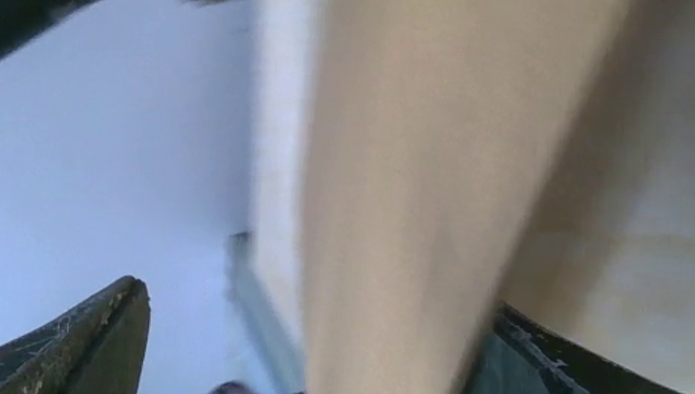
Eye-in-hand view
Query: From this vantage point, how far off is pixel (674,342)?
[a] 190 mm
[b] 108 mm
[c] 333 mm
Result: [a]
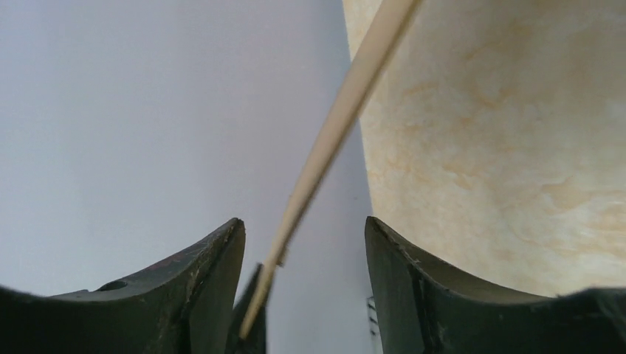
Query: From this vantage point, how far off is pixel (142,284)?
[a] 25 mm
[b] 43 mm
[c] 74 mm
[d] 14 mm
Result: [c]
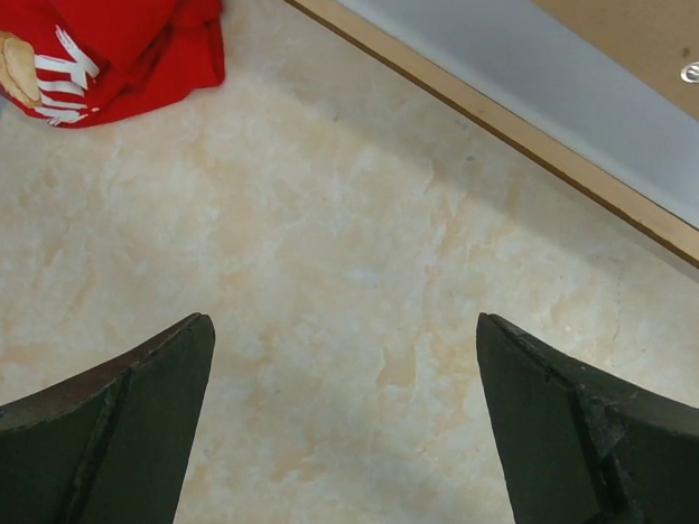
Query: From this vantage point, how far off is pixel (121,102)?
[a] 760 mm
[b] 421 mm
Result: [b]
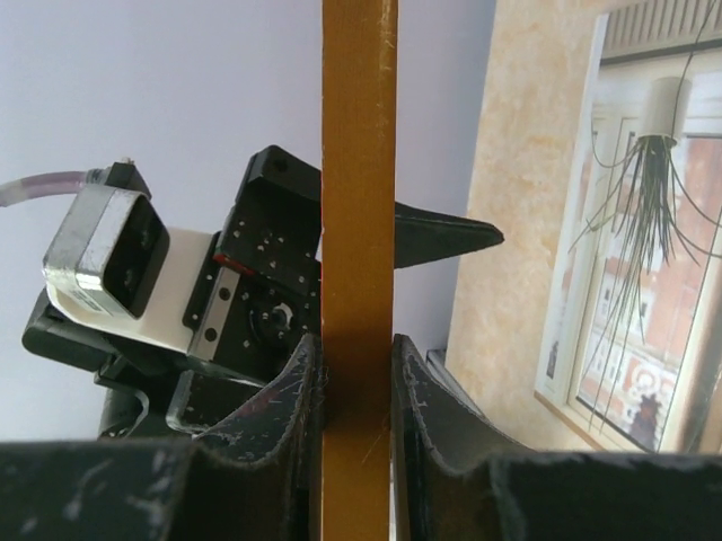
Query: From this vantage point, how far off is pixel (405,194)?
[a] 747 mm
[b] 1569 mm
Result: [a]
